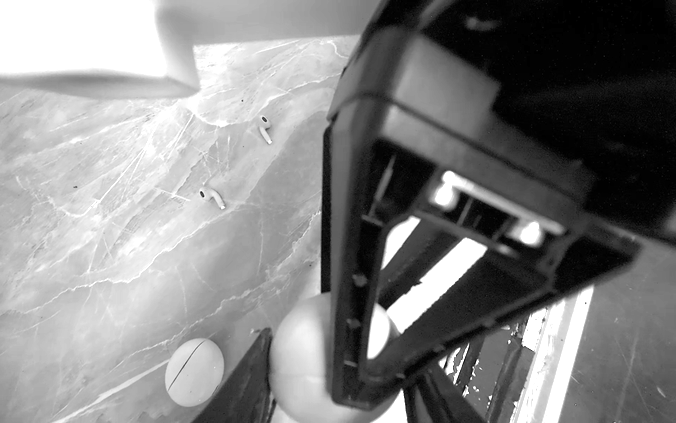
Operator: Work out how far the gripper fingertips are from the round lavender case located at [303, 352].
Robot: 2.3 cm
